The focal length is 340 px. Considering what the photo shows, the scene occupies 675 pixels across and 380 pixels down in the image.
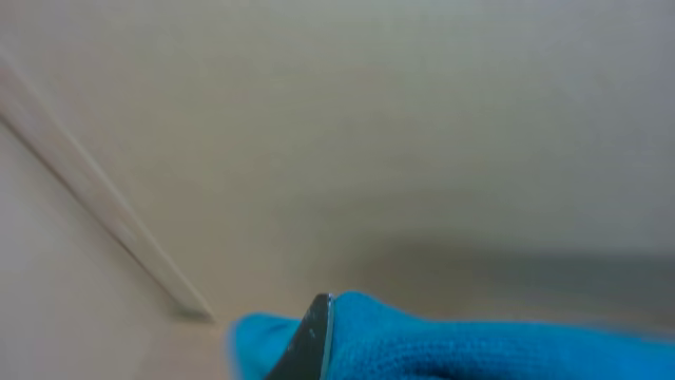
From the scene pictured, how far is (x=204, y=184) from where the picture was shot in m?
0.452

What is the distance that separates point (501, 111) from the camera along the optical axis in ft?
1.113

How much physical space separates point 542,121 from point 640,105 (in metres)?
0.084

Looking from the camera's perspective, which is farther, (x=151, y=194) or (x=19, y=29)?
(x=151, y=194)

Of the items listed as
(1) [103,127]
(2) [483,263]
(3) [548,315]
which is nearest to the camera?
(1) [103,127]

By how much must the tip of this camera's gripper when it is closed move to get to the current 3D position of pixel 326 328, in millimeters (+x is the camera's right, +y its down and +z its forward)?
(-2, -4, -23)

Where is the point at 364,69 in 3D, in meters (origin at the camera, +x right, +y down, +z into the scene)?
(0.025, -0.117, 0.330)

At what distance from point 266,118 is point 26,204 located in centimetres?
38.4

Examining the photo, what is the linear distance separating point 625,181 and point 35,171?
757 mm

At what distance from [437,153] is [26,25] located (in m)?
0.440

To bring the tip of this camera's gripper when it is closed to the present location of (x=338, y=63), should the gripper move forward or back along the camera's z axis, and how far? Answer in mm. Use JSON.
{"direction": "forward", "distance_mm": 234}

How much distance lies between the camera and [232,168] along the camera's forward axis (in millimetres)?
427

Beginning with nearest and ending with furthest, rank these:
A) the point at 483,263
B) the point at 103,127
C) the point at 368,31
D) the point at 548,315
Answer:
the point at 368,31, the point at 103,127, the point at 483,263, the point at 548,315

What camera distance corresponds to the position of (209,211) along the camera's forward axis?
0.486m

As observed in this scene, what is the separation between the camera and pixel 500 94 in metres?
0.329

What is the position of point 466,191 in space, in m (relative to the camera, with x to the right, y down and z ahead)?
(0.152, 0.001, 0.405)

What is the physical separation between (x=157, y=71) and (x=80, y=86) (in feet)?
0.335

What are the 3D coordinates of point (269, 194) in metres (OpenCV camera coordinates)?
(-0.090, 0.005, 0.449)

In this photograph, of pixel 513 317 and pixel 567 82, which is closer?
pixel 567 82

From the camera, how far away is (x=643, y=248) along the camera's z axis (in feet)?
1.397

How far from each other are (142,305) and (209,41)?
22.23 inches

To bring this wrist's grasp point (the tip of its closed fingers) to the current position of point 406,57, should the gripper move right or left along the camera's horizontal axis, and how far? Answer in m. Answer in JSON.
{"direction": "right", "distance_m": 0.064}

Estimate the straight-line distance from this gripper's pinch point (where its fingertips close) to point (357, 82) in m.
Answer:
0.282

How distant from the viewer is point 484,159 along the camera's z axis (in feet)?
1.232

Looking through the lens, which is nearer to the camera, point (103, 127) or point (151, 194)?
point (103, 127)

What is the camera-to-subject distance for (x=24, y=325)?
477mm

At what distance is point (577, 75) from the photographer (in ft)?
1.017
